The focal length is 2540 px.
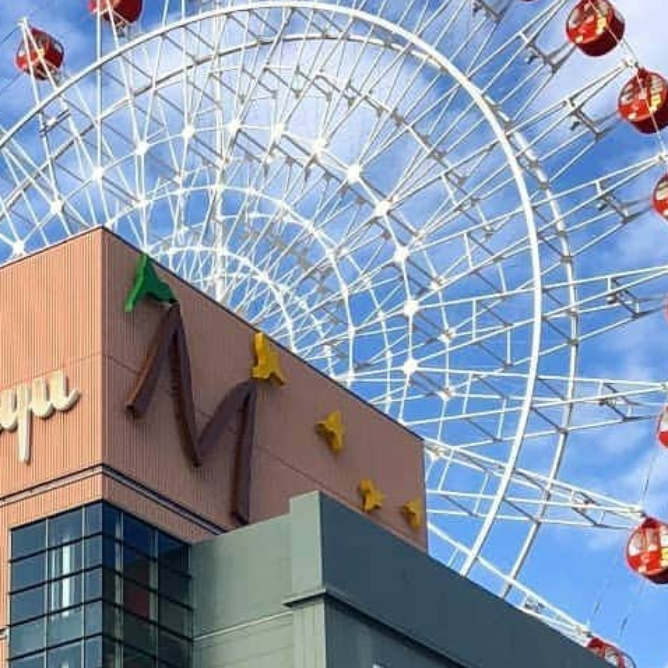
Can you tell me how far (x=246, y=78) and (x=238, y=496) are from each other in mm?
16808

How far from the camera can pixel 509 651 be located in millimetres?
44646

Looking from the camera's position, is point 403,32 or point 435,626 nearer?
point 435,626

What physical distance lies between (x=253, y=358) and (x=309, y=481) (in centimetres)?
263

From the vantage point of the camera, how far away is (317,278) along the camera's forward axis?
57.3m

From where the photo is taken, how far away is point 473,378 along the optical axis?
56.3 meters

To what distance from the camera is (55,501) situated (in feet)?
138

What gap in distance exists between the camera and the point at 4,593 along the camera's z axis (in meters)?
41.8

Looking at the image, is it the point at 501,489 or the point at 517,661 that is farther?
the point at 501,489

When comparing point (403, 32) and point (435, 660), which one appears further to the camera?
point (403, 32)

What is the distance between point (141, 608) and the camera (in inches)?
1620

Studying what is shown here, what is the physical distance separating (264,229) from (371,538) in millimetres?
16840

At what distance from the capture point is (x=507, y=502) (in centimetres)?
5414

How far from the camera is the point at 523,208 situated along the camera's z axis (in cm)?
5534

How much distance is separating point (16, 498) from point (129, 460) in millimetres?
2013

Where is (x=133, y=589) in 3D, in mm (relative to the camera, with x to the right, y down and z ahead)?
(-3265, 4153, 41179)

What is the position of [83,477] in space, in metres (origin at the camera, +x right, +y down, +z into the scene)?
(-4.15, 2.37, 41.84)

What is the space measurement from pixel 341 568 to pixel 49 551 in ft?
15.9

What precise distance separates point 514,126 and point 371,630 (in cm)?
1773

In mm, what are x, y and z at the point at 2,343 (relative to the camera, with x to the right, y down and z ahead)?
(-5785, 158, 44079)

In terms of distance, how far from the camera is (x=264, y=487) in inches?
1805
